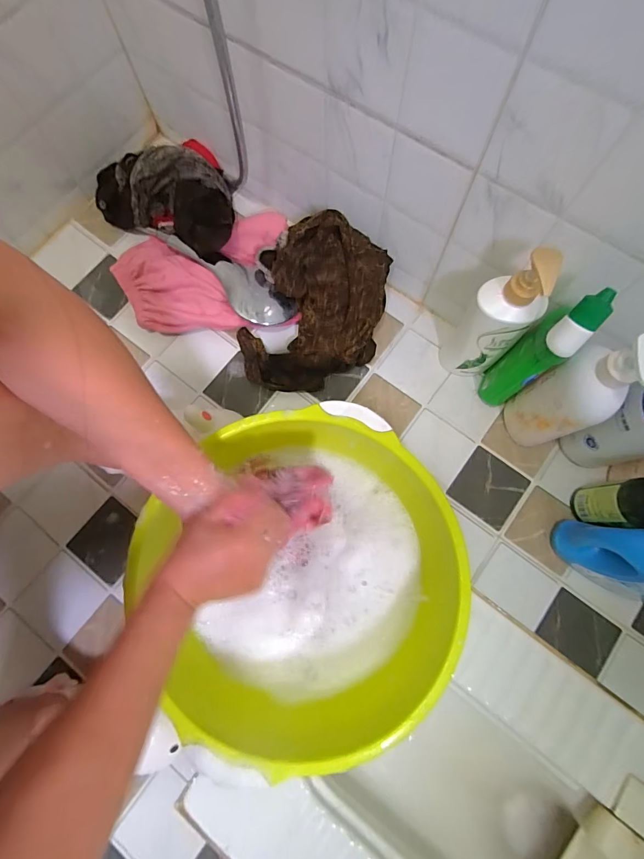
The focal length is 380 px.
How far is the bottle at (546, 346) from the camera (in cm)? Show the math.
Edges: (481, 401), (614, 289)
Real span ~ 21.9 cm
Span in pixels = sqrt((614 - 481)**2 + (401 - 289)**2) = 174 px
Depth = focal length * real span / span in pixels = 380 * 21.9 / 174 = 47.8 cm
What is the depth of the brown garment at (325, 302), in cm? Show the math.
Edges: (315, 212), (315, 391)
Real span ~ 27.3 cm
Span in pixels = 391 - 212 = 179 px
Depth = focal length * real span / span in pixels = 380 * 27.3 / 179 = 58.0 cm
